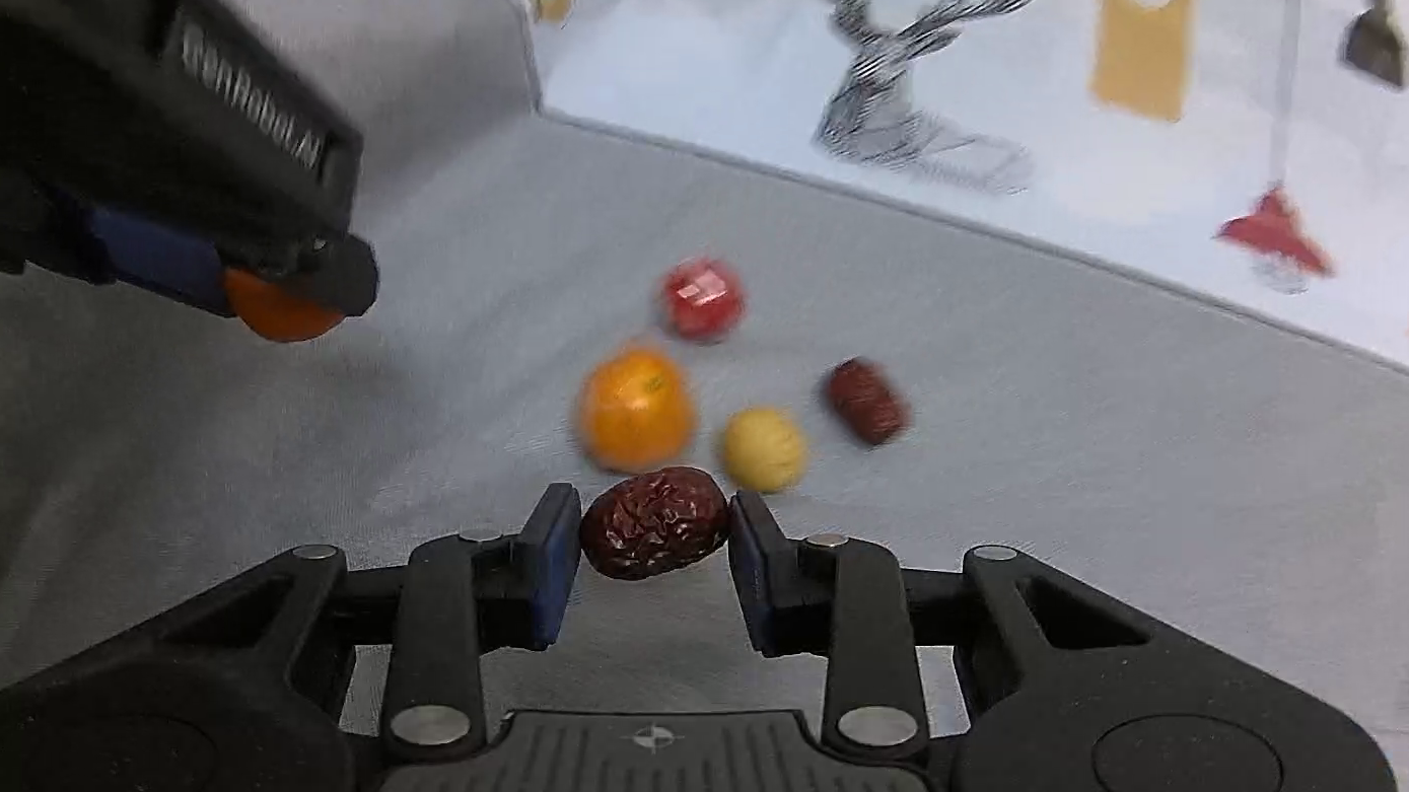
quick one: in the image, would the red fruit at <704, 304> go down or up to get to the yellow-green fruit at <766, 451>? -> down
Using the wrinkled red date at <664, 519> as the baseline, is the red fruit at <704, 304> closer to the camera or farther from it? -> farther
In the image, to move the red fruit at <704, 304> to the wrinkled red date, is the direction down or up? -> down
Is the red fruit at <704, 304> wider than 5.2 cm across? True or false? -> false
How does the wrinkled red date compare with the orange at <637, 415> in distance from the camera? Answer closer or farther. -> closer
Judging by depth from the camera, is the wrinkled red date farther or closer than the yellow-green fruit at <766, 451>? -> closer
